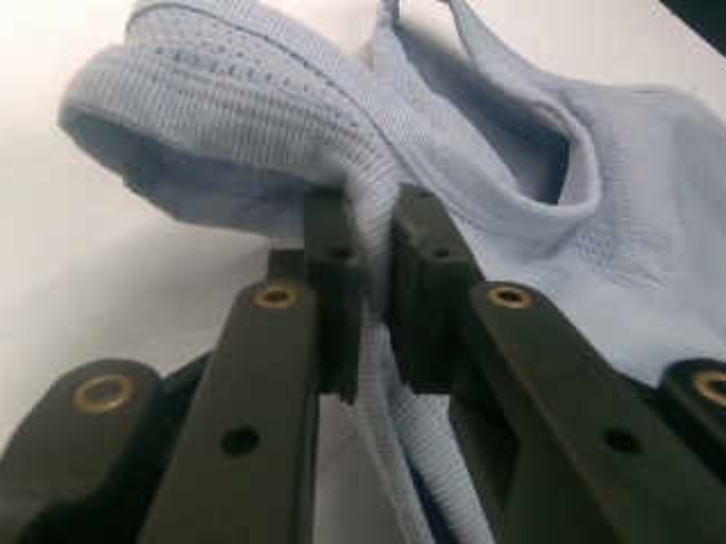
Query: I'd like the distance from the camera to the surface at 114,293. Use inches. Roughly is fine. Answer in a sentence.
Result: The z-distance from the camera to the surface at 114,293 is 6in.
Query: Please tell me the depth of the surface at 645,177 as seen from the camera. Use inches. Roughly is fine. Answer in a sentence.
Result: In this image, the depth of the surface at 645,177 is roughly 9in.
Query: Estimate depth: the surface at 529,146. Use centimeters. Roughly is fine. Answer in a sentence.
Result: Seen from the camera, the surface at 529,146 lies at a depth of 24cm.
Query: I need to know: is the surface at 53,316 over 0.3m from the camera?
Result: no
